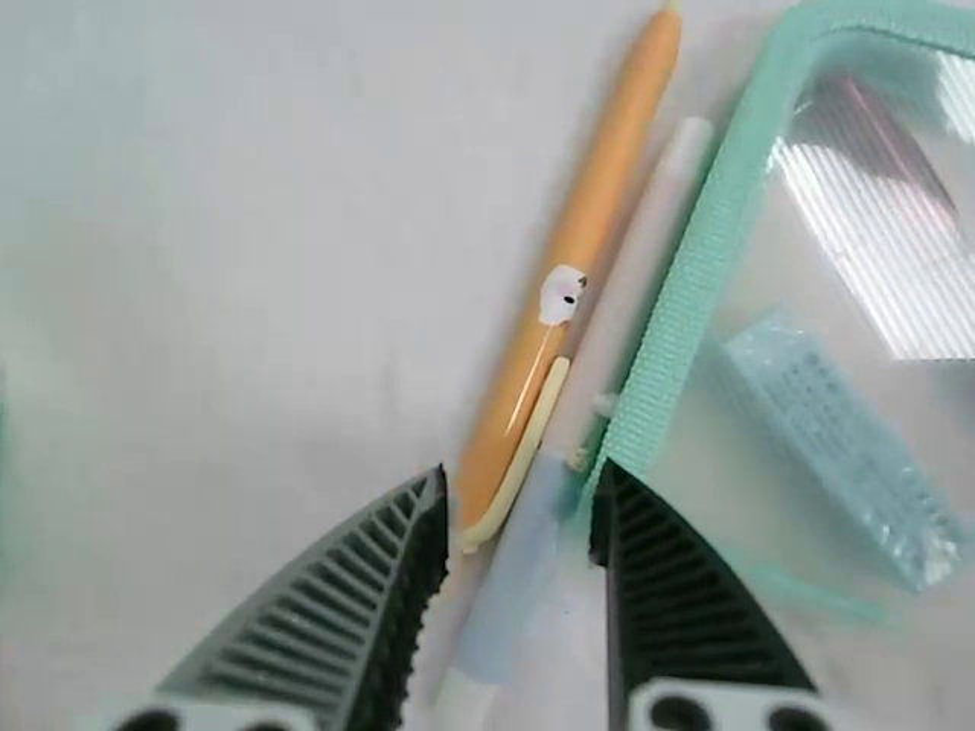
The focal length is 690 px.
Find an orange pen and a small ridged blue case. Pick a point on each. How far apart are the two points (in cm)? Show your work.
Orange pen: at (581, 273), depth ~ 16.0 cm
Small ridged blue case: at (846, 442), depth ~ 15.2 cm
Difference across the image ~ 6.9 cm
Depth difference = 16.0 - 15.2 = 0.8 cm
Distance = sqrt(difference across the image**2 + depth difference**2) = sqrt(6.9**2 + 0.8**2) = 6.9 cm
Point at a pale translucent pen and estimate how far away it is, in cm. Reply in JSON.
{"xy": [526, 565], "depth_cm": 15.2}
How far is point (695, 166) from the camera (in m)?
0.162
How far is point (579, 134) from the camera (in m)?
0.173
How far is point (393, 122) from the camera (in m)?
0.179
